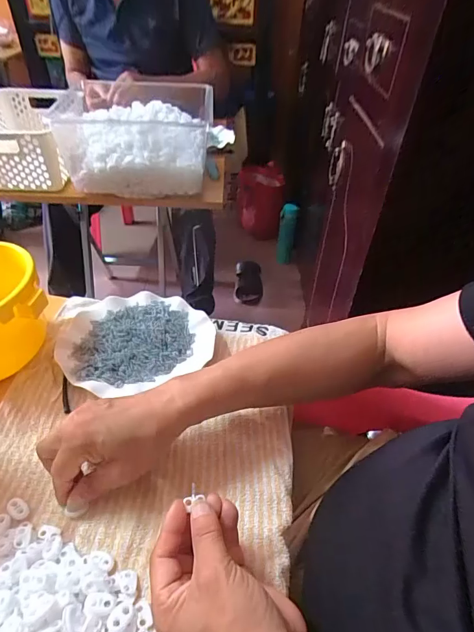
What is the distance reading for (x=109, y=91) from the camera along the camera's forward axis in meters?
1.139

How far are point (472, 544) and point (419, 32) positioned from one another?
59.4cm

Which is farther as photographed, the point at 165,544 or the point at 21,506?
the point at 21,506

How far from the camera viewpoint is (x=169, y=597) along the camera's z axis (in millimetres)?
231

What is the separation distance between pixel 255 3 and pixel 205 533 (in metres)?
1.914

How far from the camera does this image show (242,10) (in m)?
1.660

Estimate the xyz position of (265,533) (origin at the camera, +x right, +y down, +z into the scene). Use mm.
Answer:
(25, 195, 313)

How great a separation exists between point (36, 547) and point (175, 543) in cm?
12.9

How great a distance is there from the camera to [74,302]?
563mm

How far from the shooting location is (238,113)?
197.2cm

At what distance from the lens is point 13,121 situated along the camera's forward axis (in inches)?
39.34

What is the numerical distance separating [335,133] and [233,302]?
583 millimetres

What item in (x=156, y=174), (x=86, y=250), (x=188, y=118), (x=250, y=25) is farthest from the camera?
(x=250, y=25)

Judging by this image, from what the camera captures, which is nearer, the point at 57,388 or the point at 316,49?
the point at 57,388

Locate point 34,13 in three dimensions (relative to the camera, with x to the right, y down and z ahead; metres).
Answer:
(-0.757, -1.087, 1.663)

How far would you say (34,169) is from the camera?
2.700 ft

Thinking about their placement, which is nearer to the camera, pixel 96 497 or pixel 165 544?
pixel 165 544

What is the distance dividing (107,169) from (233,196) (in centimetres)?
102.3

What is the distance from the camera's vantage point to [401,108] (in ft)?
2.025

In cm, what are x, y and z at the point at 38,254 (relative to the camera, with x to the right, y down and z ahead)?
(-96.0, -26.7, 193.0)

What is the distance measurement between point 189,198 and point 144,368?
0.530 m

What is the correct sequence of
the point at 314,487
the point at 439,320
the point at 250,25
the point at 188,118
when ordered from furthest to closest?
1. the point at 250,25
2. the point at 188,118
3. the point at 314,487
4. the point at 439,320

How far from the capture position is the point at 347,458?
43.4 centimetres
